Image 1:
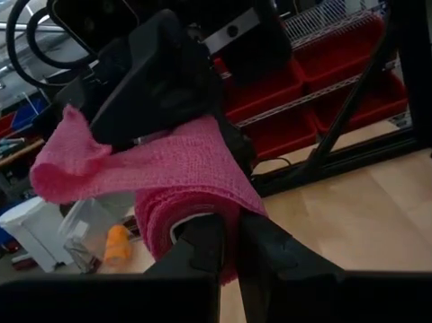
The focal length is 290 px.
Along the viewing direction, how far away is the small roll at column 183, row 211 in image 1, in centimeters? about 9.1 cm
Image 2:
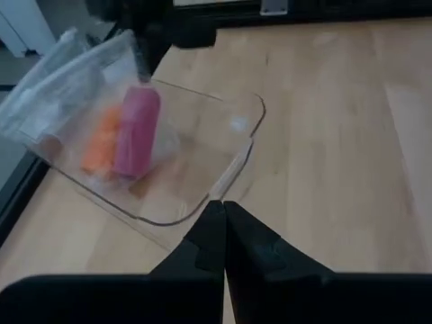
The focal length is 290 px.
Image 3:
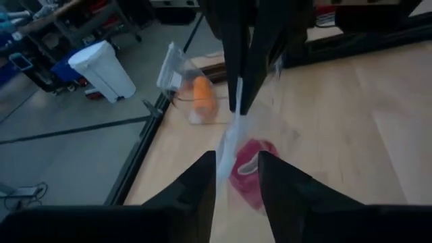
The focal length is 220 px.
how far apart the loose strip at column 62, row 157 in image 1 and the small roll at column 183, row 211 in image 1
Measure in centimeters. about 5.6 cm
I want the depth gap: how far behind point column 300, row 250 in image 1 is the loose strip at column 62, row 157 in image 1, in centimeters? about 4.3 cm
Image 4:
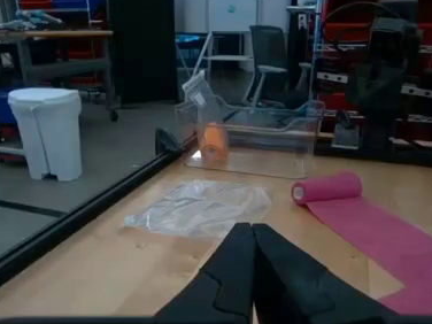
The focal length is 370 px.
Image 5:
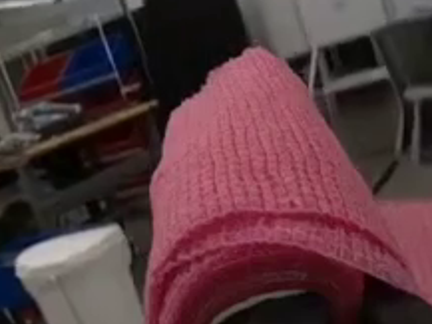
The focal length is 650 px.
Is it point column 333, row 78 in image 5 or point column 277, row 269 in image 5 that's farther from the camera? point column 333, row 78 in image 5
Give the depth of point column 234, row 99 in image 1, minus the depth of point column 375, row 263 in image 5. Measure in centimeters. 186.9 cm
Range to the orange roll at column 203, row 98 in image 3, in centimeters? about 49.6 cm
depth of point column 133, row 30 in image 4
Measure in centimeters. about 445.0 cm
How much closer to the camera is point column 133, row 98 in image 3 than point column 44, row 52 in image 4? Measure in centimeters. 113.4 cm
